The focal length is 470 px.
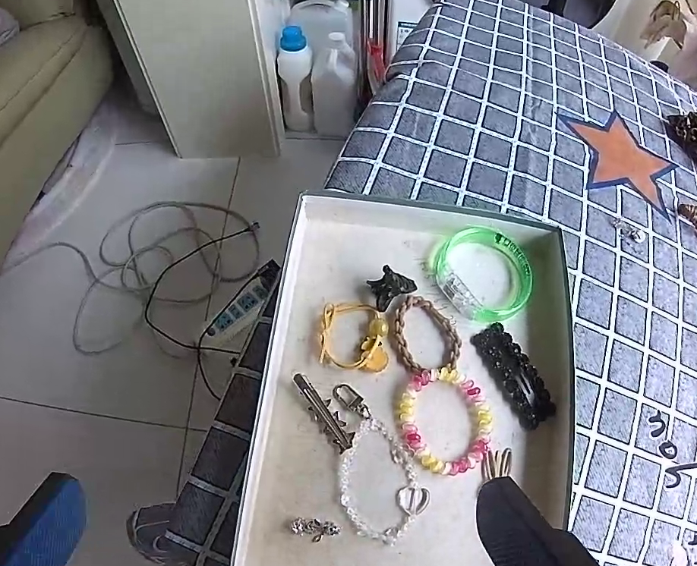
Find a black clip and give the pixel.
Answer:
(510, 375)

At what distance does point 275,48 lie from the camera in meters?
1.002

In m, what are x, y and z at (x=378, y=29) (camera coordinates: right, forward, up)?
(0.084, 0.941, 0.566)

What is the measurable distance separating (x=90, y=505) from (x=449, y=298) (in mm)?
843

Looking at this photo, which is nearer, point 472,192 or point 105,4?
point 472,192

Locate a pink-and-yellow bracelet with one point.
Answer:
(442, 424)

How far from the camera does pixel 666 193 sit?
43.6 centimetres

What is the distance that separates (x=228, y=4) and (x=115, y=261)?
2.115 feet

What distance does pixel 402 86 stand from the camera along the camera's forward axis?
0.475 metres

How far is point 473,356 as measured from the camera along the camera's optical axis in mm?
339

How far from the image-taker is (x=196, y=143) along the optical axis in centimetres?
111.6

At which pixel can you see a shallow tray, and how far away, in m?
(274, 432), 0.312 m

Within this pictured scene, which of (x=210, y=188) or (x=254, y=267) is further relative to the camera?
(x=210, y=188)

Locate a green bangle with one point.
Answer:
(481, 275)

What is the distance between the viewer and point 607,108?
49.2cm

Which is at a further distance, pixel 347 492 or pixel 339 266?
pixel 339 266

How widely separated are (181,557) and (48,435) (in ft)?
2.566

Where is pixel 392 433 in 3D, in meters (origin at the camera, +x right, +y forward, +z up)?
(0.032, 0.311, -0.102)

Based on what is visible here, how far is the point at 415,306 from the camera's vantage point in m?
0.355

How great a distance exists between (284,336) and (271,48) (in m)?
0.834

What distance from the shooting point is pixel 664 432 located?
31.9 cm
